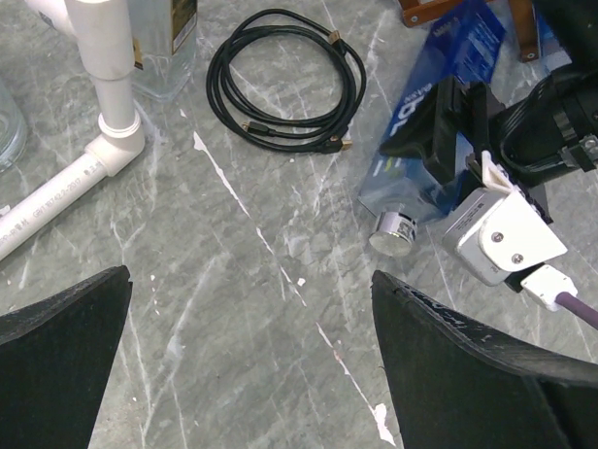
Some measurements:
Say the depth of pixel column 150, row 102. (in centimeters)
Depth: 40.3 cm.
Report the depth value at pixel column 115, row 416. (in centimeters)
The depth is 30.0 cm.
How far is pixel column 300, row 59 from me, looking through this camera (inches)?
Looks like 18.4 in.
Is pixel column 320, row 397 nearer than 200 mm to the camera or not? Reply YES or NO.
NO
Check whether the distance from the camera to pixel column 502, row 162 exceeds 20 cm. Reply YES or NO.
YES
